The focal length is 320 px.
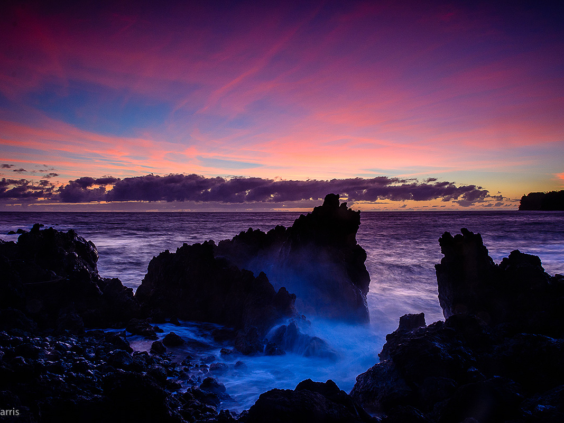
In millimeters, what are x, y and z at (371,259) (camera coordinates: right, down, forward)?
(7689, 4134, 27423)

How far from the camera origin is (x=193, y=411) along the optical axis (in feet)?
16.6

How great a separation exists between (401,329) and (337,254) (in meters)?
4.15

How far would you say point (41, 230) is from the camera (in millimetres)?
11452

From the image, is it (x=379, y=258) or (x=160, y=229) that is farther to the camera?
(x=160, y=229)

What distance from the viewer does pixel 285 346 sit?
29.4 ft

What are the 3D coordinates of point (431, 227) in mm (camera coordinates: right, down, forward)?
(33408, 3705, 71588)

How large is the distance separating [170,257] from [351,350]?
736 centimetres

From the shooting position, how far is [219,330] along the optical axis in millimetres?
9930

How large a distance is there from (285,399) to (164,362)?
4.76 m

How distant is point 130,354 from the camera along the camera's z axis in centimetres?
758

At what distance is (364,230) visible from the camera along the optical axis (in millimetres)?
66698

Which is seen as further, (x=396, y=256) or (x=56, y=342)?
(x=396, y=256)

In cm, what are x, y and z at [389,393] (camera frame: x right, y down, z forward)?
(186, 316, 554)

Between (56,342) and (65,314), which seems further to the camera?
(65,314)

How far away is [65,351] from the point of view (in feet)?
22.1

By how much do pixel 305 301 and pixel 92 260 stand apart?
27.9 ft

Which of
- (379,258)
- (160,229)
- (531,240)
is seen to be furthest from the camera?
(160,229)

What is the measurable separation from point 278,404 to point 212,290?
8.06m

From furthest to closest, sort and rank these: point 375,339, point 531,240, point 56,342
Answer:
point 531,240 > point 375,339 > point 56,342

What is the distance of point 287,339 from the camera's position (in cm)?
904

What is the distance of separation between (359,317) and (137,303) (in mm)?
7763

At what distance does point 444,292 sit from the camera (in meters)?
9.75
